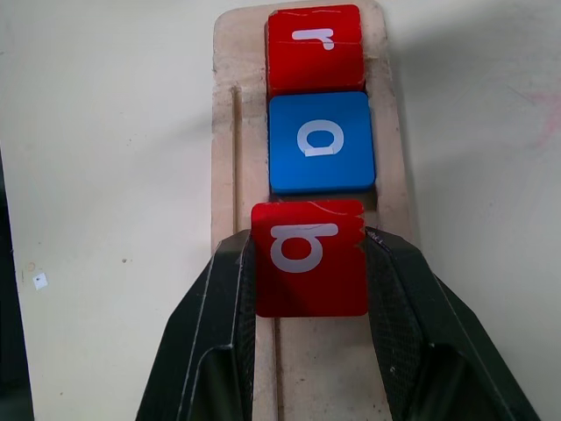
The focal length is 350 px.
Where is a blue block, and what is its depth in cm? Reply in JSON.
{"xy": [320, 132], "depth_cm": 11.5}
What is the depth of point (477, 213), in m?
0.123
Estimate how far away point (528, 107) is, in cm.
13.0
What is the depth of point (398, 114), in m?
0.134
